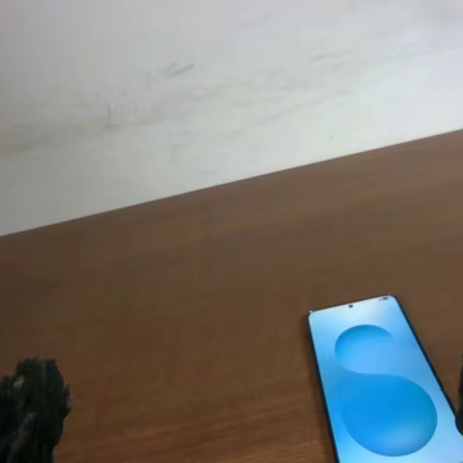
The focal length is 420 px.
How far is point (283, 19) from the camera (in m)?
0.527
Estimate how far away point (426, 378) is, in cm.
26.8
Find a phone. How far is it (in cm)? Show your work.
Pixel: (390, 413)
Edge pixels: (325, 400), (434, 376)
Apparent span = sqrt((434 - 325)^2 + (400 - 376)^2) = 112 px
Physical span: about 7.2 cm
Distance = focal length * physical span / apparent span = 420 * 7.2 / 112 = 27.0 cm
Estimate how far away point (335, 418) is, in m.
0.260
